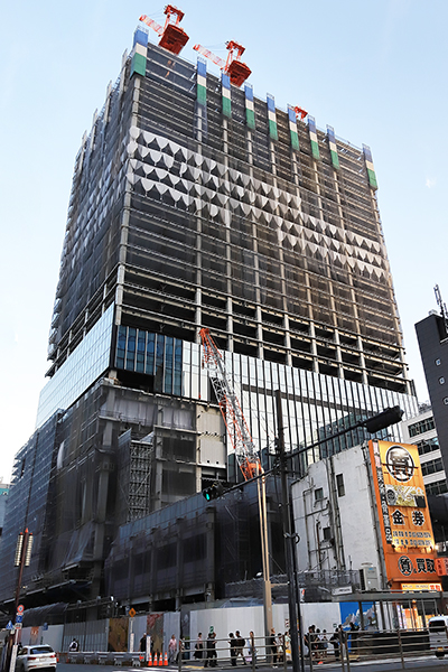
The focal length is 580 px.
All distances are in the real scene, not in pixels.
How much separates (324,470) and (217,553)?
13.1 metres

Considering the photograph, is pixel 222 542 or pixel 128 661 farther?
pixel 222 542

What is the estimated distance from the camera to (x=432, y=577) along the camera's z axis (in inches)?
1709

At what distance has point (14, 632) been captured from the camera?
29953 mm

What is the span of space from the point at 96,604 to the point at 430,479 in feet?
149

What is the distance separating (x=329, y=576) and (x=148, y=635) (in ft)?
45.1

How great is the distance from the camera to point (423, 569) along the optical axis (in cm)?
4325

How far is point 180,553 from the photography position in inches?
2255

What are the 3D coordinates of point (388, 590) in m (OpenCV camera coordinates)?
(11.59, 17.99, 40.66)

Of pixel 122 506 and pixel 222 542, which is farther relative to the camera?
pixel 122 506

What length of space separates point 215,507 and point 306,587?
17.0 metres

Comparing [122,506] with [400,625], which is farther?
[122,506]

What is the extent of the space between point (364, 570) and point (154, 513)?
29.1 metres

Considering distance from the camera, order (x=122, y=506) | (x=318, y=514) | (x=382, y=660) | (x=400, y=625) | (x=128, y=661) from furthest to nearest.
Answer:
(x=122, y=506) → (x=318, y=514) → (x=400, y=625) → (x=128, y=661) → (x=382, y=660)

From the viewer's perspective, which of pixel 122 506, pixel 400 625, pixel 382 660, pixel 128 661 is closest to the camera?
pixel 382 660

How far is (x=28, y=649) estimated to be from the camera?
30156 millimetres

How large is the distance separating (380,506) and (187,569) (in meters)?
22.0

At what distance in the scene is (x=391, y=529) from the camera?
43.2 meters

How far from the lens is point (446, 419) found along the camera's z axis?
78.6 metres

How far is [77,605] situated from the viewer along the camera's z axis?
6775cm

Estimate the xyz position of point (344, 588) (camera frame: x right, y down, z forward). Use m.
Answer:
(8.45, 17.72, 40.41)

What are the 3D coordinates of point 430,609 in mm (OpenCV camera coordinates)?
(15264, 20228, 42531)

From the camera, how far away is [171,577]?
57.4 m
